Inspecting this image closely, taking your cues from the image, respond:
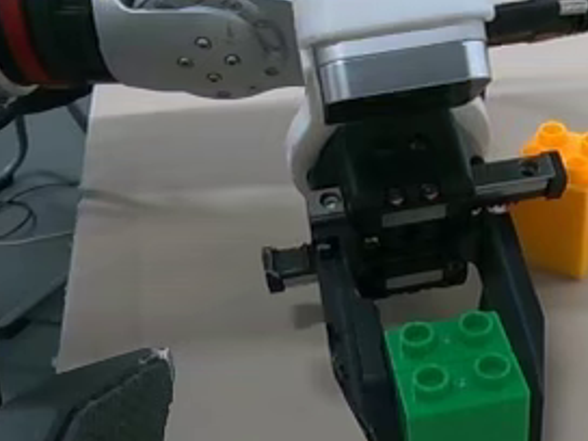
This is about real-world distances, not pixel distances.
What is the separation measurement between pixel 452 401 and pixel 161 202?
0.20 meters

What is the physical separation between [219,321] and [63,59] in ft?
0.36

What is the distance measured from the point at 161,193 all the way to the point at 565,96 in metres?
0.18

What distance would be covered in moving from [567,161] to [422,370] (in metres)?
0.10

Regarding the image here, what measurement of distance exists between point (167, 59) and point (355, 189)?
0.331 ft

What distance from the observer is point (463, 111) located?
258mm

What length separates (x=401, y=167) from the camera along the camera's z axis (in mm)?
243

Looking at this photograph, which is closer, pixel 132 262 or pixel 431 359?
pixel 431 359

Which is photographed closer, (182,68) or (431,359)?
(431,359)

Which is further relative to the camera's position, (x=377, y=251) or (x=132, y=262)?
(x=132, y=262)

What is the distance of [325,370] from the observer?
0.27 meters

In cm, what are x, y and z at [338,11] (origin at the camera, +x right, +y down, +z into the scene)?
(1.2, -5.2, 22.1)

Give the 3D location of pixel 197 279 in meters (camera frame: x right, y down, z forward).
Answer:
(-0.034, 0.022, 0.318)

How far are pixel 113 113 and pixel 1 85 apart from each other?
0.11 metres

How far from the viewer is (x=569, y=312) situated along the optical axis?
0.880ft

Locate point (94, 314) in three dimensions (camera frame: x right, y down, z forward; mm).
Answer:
(-70, 34, 312)

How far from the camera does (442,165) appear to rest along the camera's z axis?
24.3 centimetres

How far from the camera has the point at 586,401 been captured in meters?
0.24

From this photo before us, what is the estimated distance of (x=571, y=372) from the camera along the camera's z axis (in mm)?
248

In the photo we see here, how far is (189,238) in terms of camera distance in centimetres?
34.0

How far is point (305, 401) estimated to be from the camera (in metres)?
0.26
